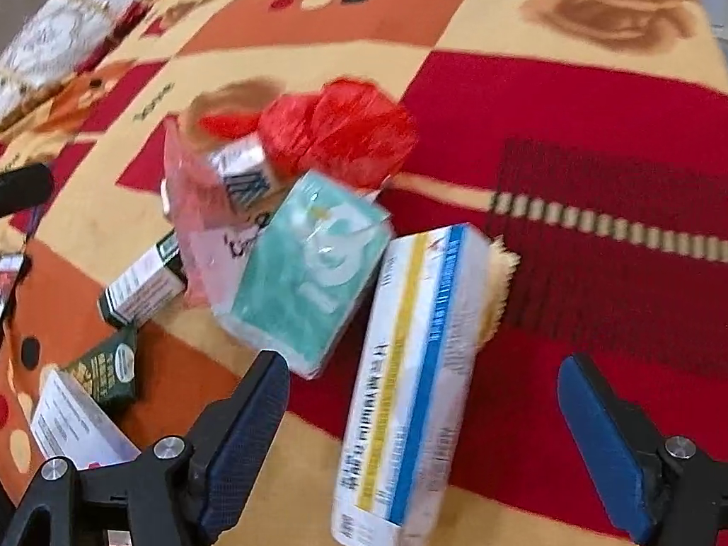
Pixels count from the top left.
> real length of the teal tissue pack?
77 mm
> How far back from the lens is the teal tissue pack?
175 mm
